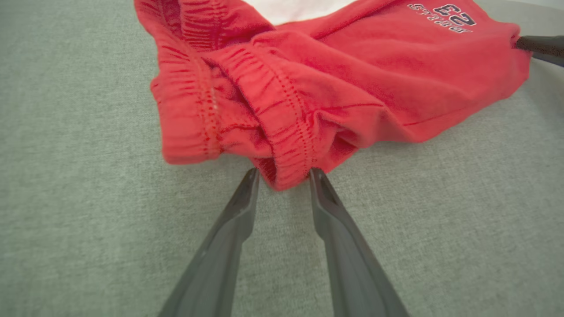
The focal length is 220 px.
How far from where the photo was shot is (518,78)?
158mm

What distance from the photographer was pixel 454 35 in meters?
0.159

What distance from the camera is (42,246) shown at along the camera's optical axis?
0.286 feet

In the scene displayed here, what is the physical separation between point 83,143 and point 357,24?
0.180m

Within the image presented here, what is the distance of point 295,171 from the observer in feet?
0.308

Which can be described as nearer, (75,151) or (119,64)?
(75,151)

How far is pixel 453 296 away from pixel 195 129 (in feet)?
0.458

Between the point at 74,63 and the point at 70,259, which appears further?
the point at 74,63

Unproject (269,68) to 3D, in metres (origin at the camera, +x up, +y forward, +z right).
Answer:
(0.033, 0.086, -0.005)

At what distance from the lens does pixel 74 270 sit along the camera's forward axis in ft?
0.280

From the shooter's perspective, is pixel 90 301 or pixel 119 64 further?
pixel 119 64

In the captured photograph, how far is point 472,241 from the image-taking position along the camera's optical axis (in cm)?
11.2

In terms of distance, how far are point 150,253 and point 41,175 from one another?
0.225 ft

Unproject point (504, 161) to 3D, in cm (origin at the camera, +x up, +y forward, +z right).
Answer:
(-0.6, 13.6, 14.5)

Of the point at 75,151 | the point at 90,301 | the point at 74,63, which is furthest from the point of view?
the point at 74,63

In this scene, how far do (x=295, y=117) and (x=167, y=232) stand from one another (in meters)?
0.075

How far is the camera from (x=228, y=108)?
8.4 cm

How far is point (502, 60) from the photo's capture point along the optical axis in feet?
0.485

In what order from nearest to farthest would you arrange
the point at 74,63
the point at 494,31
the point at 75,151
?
the point at 75,151 < the point at 74,63 < the point at 494,31

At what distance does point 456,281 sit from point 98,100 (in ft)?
0.696

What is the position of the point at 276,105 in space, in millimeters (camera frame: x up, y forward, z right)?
(18, 83, -2)

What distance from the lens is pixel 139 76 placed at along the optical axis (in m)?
0.129

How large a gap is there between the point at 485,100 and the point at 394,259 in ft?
0.416
